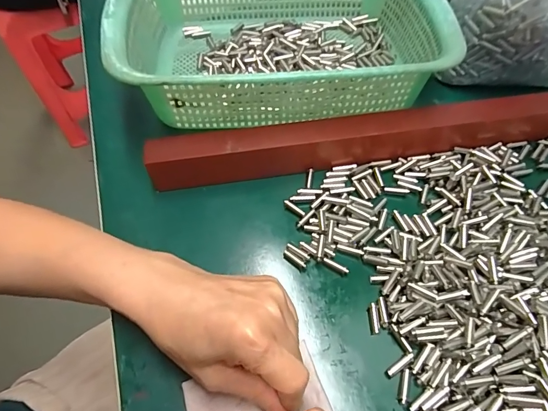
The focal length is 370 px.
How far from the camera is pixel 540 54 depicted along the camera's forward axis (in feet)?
1.069

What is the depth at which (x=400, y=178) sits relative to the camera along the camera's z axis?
321 mm

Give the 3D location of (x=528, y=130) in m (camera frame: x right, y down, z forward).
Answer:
(0.239, -0.070, 0.334)

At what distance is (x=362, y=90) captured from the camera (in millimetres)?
314

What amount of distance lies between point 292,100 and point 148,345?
0.719 feet

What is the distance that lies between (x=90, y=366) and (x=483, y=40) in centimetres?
53.7

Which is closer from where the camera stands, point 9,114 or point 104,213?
point 104,213

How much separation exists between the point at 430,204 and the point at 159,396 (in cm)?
24.6

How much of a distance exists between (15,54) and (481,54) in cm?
136.2

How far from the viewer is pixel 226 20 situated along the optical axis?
0.453m

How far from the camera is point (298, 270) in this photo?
27.9cm

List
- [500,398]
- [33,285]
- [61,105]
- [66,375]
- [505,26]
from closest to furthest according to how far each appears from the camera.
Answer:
1. [500,398]
2. [33,285]
3. [505,26]
4. [66,375]
5. [61,105]

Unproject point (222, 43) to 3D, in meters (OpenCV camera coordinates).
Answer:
(-0.056, -0.181, 0.425)

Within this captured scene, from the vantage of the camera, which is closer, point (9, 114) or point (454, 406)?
point (454, 406)

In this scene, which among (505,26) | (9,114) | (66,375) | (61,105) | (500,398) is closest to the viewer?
(500,398)

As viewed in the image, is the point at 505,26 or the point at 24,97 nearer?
the point at 505,26

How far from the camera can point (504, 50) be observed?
1.072ft

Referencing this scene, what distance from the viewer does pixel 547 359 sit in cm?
21.2

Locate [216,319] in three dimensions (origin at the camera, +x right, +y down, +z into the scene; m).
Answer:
(-0.031, 0.061, 0.201)

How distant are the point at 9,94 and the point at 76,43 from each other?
324 millimetres

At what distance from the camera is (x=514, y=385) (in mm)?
212

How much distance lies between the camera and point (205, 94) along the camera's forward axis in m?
0.305

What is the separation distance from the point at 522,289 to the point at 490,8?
239mm
